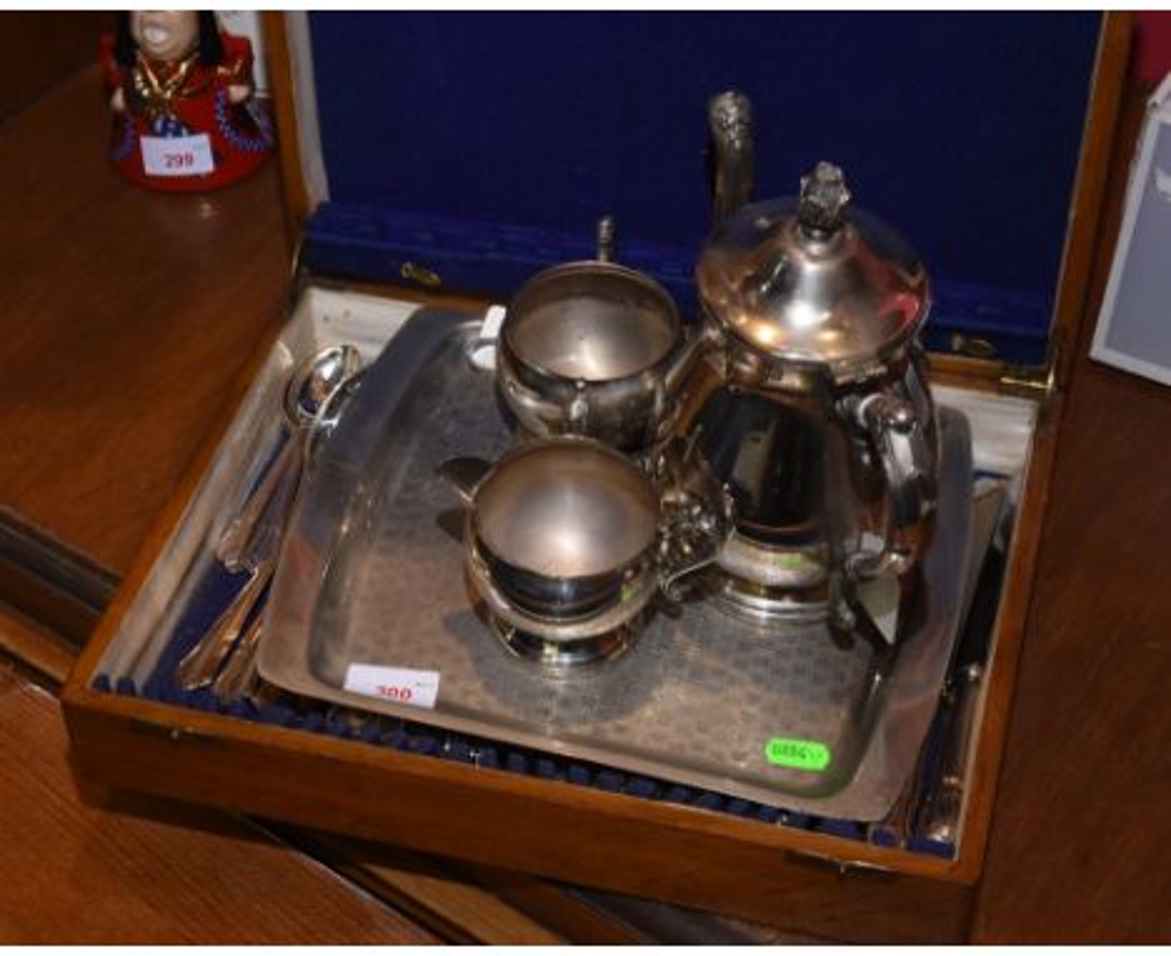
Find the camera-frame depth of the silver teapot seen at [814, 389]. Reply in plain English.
Looks like 1.10 m.

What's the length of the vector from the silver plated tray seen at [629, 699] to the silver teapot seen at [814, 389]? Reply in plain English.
It's about 0.17 m.

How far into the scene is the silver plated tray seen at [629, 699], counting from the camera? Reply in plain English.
Somewhere near 1.17 m.

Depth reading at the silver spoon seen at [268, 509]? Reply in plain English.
About 1.27 m.

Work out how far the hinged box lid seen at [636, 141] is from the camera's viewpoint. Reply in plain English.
Depth: 1.29 m.

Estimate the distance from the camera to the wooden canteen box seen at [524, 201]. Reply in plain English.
Maybe 1.33 m.

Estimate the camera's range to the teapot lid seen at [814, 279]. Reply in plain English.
Approximately 1.10 m.

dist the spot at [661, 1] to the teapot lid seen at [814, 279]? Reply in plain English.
Somewhere around 0.21 m.

